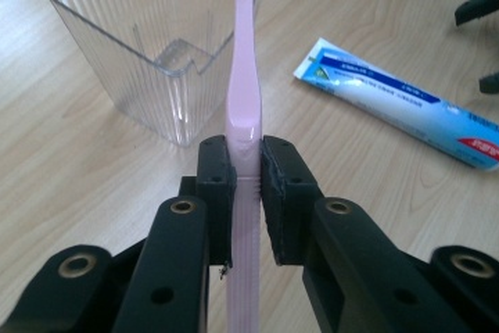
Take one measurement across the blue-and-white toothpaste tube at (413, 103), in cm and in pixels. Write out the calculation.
Actual size: about 3.7 cm
Endpoints: (401, 129), (421, 89)
Size in pixels = sqrt((421 - 401)^2 + (129 - 89)^2) = 45 px
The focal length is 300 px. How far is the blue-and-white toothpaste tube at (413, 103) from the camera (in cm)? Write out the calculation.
Depth = focal length * actual size / size in pixels = 300 * 3.7 / 45 = 24.7 cm
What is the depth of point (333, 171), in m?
0.264
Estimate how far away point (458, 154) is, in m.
0.262
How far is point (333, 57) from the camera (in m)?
0.292
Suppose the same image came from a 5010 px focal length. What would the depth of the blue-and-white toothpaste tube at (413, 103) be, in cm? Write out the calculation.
Depth = focal length * actual size / size in pixels = 5010 * 3.7 / 45 = 411.9 cm
